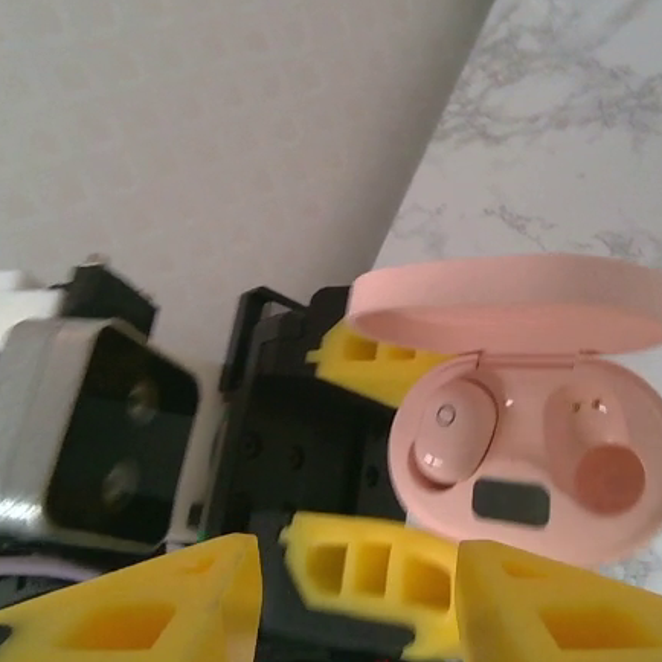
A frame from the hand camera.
A grasp on the peach-pink earbud at <458, 420> requires a jaw opening of about 1.5 centimeters.
Measured end to end, the peach-pink earbud at <458, 420> is approximately 2.3 centimeters.
The z-distance from the camera to the peach-pink pebble-shaped charging case is 11.7 centimeters.
